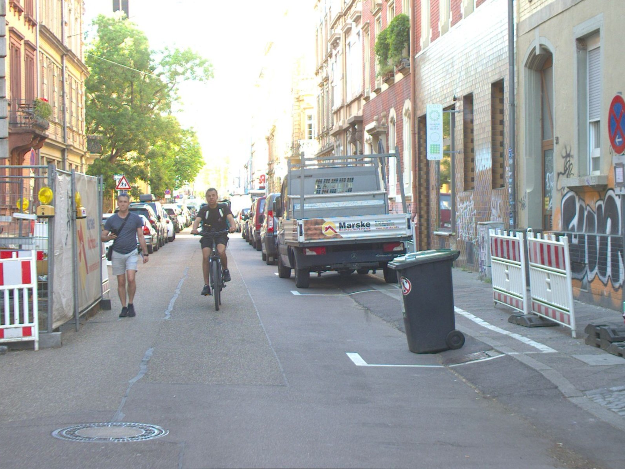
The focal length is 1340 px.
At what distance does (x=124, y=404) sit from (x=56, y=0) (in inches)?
1745

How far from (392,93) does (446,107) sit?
14.1m

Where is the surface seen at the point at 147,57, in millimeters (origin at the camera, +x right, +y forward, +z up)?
(-9815, 79537, 10484)

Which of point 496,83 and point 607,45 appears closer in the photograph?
point 607,45

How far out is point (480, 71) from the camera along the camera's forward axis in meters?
27.9

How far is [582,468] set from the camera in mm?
8384

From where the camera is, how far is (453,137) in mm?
29076

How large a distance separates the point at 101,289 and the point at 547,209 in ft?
27.4

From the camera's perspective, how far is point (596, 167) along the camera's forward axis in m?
19.6

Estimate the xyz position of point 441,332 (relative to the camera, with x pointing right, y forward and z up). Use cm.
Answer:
(136, 1421, -103)

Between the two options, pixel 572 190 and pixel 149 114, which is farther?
pixel 149 114

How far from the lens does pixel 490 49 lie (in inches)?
1059

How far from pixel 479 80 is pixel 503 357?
15333 mm

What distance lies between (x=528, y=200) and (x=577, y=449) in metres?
14.8

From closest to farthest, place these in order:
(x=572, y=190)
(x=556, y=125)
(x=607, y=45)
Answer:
(x=607, y=45) < (x=572, y=190) < (x=556, y=125)

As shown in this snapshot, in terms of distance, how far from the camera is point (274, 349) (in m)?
14.4

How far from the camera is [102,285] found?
1853 cm

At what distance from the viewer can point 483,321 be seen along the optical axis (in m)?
17.2

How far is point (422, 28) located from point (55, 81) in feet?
68.6

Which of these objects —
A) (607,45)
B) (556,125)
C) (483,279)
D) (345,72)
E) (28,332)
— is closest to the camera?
(28,332)

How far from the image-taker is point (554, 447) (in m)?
9.05

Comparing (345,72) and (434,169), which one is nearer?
(434,169)

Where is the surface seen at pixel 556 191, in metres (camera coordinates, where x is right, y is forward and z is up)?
(4.15, 22.87, 0.72)
